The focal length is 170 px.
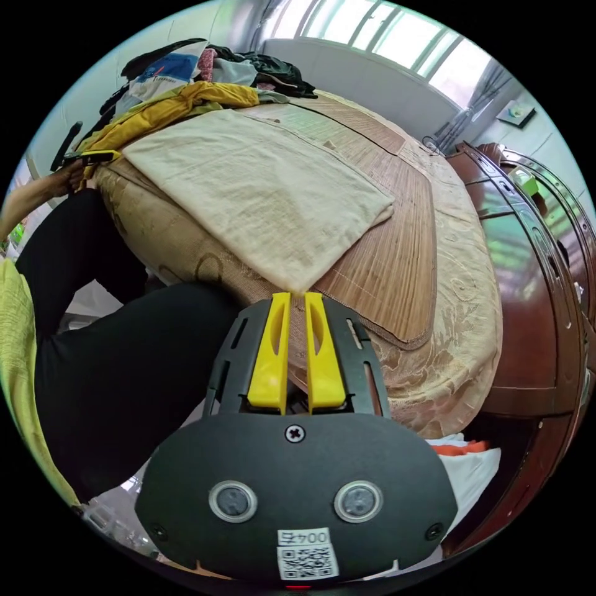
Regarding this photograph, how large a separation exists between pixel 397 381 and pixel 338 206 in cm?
33.7

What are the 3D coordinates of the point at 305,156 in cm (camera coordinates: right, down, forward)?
(2.1, -36.9, 35.1)

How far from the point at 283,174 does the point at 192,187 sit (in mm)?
180

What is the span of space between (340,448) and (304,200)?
325 millimetres

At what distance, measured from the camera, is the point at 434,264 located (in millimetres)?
344

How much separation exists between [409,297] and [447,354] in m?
0.149

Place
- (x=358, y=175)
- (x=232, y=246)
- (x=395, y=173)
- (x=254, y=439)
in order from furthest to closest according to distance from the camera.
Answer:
1. (x=395, y=173)
2. (x=358, y=175)
3. (x=232, y=246)
4. (x=254, y=439)

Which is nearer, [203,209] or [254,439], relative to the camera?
[254,439]

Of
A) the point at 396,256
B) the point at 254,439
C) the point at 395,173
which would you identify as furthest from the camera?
the point at 395,173

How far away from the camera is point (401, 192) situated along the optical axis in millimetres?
436

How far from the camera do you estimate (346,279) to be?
26.6 centimetres

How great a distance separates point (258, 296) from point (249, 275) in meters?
0.032

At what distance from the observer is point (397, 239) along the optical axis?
0.339m

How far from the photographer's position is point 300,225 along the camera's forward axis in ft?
0.831

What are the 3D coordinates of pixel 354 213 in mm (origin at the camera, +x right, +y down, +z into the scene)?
(110, -166, 297)

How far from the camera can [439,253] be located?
0.368 metres

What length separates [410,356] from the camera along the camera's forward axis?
252 mm

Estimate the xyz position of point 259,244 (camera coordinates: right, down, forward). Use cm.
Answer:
(-5.3, -7.9, 23.1)

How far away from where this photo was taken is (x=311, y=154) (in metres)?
0.363

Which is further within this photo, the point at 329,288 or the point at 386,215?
the point at 386,215

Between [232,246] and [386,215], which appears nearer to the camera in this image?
[232,246]

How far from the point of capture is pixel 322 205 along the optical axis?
0.284m

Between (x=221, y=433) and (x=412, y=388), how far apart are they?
13.34 inches
